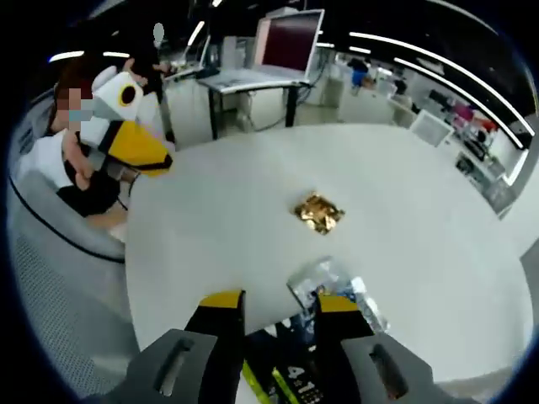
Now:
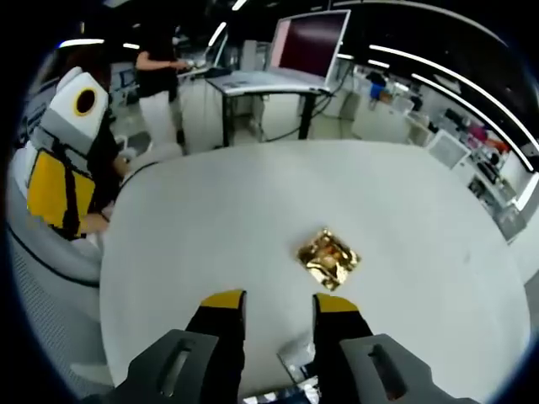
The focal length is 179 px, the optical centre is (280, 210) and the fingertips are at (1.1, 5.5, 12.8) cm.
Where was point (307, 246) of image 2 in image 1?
[300, 204]
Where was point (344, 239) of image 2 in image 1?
[330, 199]
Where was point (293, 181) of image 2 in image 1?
[285, 160]
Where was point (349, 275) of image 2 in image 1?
[337, 224]
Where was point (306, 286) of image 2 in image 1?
[303, 233]
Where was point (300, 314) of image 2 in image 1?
[301, 253]
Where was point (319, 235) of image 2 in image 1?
[309, 196]
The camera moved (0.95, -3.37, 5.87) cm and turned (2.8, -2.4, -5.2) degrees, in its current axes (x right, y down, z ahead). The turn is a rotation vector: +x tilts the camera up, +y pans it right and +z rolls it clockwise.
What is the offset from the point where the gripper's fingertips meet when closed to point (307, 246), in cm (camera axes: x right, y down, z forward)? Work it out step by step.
Match in image 1: (300, 204)
Lens distortion: small
With the camera's turn undone = (300, 204) rotated by (-2.8, 2.4, 5.2) degrees = (308, 215)
Parallax in y = 215 - 246 = -31 px
Pixels from centre = 215 - 210 = 5 px
Depth = (focal length * move down - pixels from centre * move ahead) / parallax = (179 * (-3.37) - 5 * 5.87) / (-31) = (-603.23 - 29.35) / (-31) = -632.58 / (-31) = 20.4 cm
Right of the camera = (x - centre x) * depth / focal length = (307 - 280) * 20.4 / 179 = 3.1 cm
Down from the camera = (y - centre y) * depth / focal length = (246 - 210) * 20.4 / 179 = 4.1 cm
From the fingertips = (right, down, depth) - fingertips = (3.1, 4.1, 20.4) - (1.1, 5.5, 12.8) = (2.0, -1.4, 7.6) cm
Between the fingers? no
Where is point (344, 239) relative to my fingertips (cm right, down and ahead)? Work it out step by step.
Match in image 1: (330, 199)
Lens distortion: too large to triangulate
Depth by eye ≈ 21.5 cm
Right of the camera ≈ 8.1 cm
Down from the camera ≈ 3.7 cm
From the fingertips = (right, down, depth) - fingertips = (8.1, 3.7, 21.5) - (1.1, 5.5, 12.8) = (7.0, -1.8, 8.7) cm
Between the fingers? no
